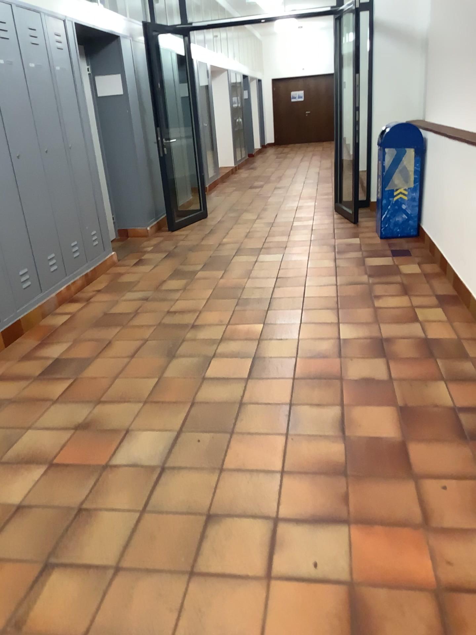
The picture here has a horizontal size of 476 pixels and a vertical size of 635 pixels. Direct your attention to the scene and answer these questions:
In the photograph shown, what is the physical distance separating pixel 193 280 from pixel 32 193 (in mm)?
1416

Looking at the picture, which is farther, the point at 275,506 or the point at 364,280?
the point at 364,280

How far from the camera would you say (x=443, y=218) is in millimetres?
4352

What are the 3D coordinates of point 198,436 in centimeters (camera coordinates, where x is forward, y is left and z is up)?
(235, 17, -56)

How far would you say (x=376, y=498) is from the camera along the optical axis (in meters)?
1.90

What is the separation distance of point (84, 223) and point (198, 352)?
2236 millimetres

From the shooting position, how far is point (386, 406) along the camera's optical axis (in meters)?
2.45

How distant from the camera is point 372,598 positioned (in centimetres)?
152

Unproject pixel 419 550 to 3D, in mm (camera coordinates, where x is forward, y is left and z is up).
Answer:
(1663, -576, -760)

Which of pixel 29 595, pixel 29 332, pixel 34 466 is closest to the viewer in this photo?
pixel 29 595

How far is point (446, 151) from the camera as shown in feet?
13.8

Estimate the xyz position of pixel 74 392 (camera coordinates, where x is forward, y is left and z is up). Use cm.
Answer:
(283, 87, -44)

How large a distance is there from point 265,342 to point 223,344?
0.26m

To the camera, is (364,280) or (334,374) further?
(364,280)

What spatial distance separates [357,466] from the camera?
2.08 m

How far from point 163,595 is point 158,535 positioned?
239 millimetres

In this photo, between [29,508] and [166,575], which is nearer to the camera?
[166,575]

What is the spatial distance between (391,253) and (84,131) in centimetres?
300

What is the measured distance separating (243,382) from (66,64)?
3.33 m

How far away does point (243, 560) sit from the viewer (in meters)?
1.68

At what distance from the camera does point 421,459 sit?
82.4 inches

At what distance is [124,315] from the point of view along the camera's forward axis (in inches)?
151

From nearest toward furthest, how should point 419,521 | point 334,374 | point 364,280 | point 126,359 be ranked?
point 419,521 → point 334,374 → point 126,359 → point 364,280
